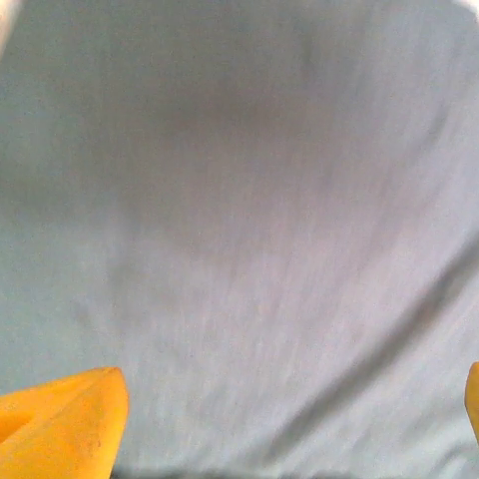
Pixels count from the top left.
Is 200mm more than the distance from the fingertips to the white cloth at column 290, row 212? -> yes
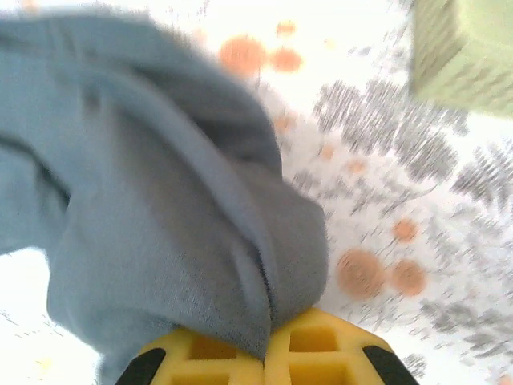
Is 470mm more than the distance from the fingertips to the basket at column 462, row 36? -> yes
